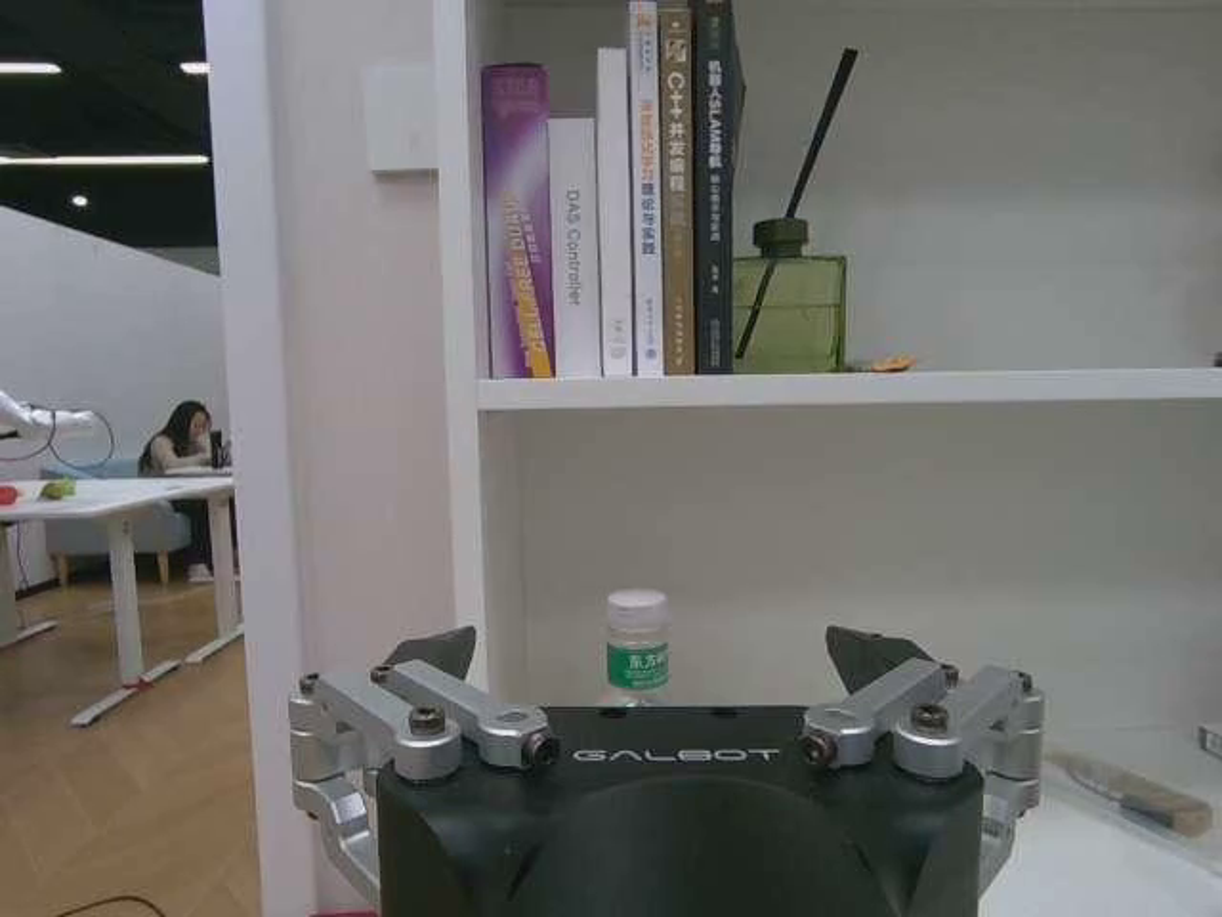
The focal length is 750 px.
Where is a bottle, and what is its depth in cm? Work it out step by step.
Location: (638, 612)
Edges: (606, 647), (667, 649)
Size in the image = sqrt((667 - 606)^2 + (649 - 647)^2) = 61 px
Real size: about 3.9 cm
Distance = focal length * real size / size in the image = 750 * 3.9 / 61 = 48.0 cm
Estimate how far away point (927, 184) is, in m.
0.67
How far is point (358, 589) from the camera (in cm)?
70.0
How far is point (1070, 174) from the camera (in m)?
0.67
